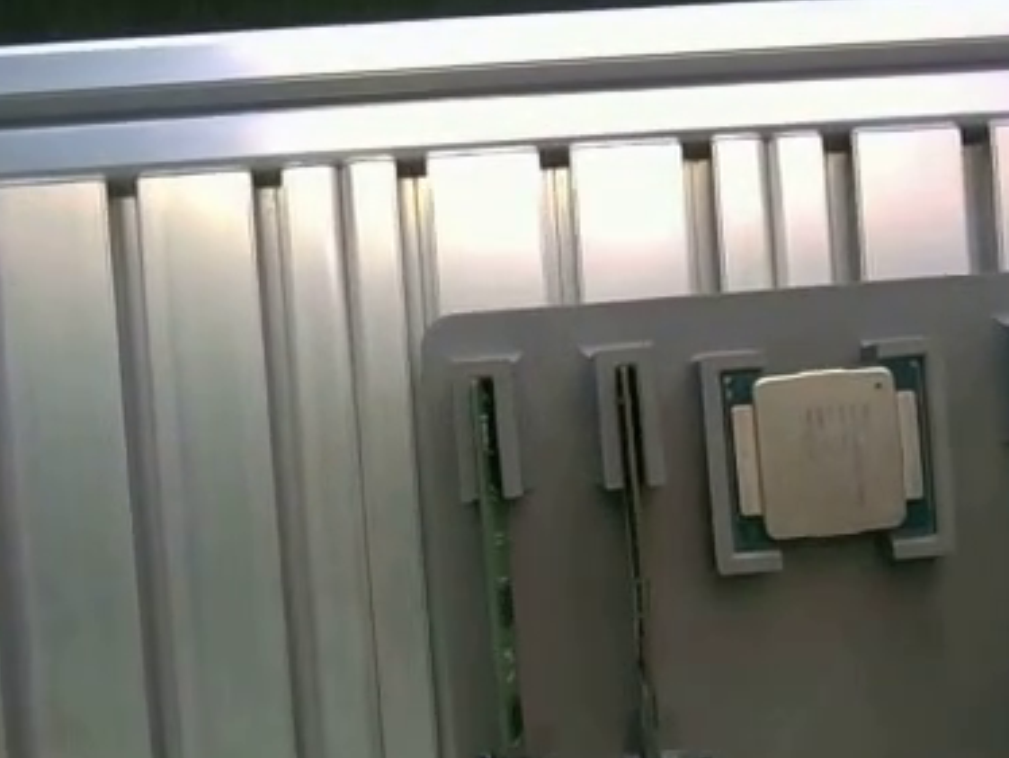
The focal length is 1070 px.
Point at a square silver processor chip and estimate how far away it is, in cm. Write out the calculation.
Position in the image: (832, 468)
Edges: (824, 370), (836, 534)
Size in pixels = sqrt((836 - 824)^2 + (534 - 370)^2) = 164 px
True size: about 4.3 cm
Depth = focal length * true size / size in pixels = 1070 * 4.3 / 164 = 28.1 cm
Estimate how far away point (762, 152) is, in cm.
29.9
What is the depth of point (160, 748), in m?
0.293
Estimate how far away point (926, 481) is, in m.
0.283
